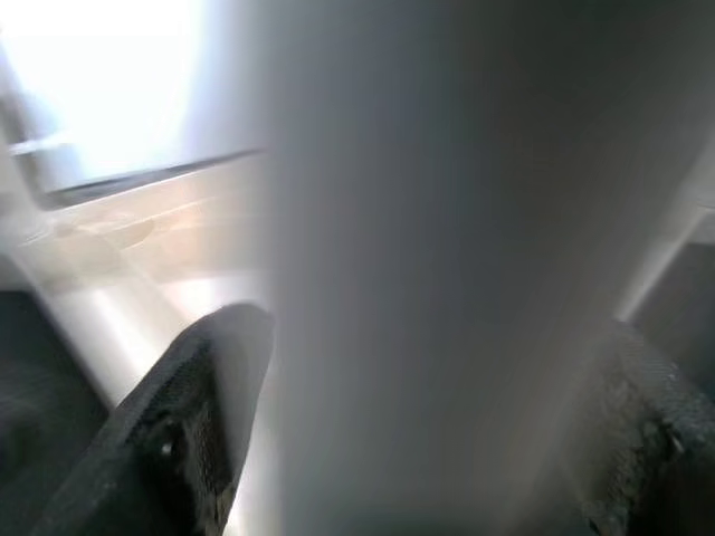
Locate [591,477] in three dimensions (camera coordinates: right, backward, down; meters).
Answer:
(0.040, -0.074, 0.036)

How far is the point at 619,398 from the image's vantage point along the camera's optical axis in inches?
2.72

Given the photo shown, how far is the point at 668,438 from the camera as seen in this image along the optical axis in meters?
0.061

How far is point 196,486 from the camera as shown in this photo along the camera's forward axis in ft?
0.213

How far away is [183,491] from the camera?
62 mm

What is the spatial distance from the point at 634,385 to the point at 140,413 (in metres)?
0.075

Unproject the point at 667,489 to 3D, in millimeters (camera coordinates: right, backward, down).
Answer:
(43, -60, 31)

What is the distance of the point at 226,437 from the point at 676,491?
0.066m

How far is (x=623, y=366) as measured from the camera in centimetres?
7.0

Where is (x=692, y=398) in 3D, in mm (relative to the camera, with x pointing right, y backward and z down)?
(49, -64, 20)

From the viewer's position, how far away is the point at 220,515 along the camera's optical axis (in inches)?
3.41

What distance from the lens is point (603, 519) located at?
0.240 ft

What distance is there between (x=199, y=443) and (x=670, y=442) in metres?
0.066

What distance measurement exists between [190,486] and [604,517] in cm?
6.5

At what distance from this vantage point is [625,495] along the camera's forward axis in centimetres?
6.6

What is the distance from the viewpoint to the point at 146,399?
2.55 inches
